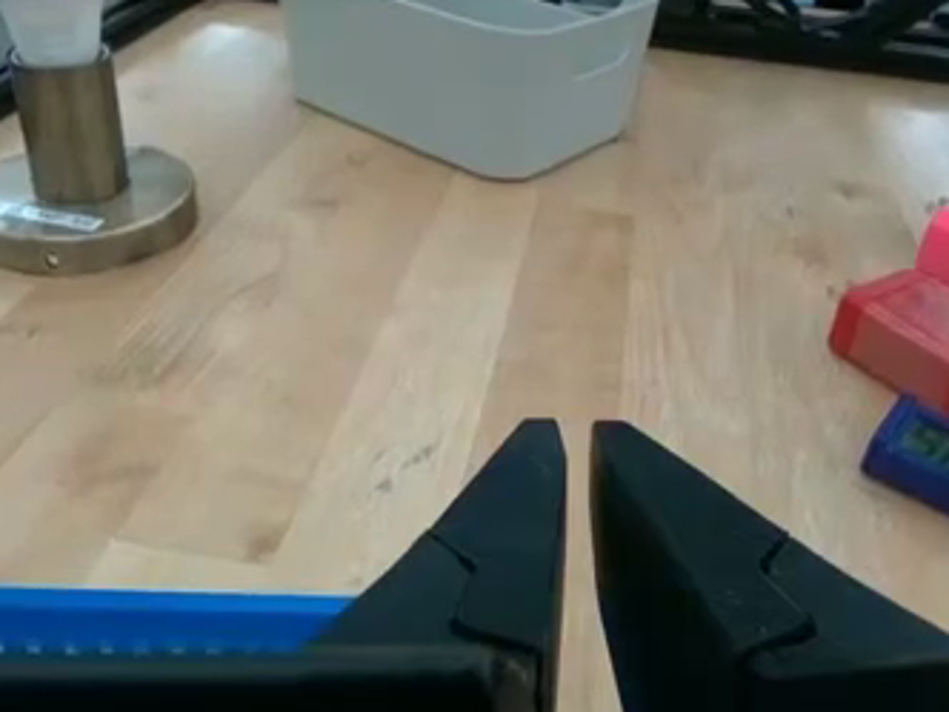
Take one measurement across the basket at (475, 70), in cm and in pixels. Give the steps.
Physical size ~ 20.7 cm
Edge pixels: (283, 10), (632, 99)
Apparent size = sqrt((632 - 283)**2 + (99 - 10)**2) = 360 px
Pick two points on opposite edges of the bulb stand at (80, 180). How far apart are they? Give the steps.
Physical size ~ 8.5 cm
Edge pixels: (80, 67), (80, 273)
Apparent size = 273 - 67 = 206 px
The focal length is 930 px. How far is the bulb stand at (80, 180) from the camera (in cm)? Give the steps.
Distance = focal length * physical size / apparent size = 930 * 8.5 / 206 = 38.4 cm
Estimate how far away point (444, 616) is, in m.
0.062
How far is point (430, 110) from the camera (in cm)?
49.5
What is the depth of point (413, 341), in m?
0.368
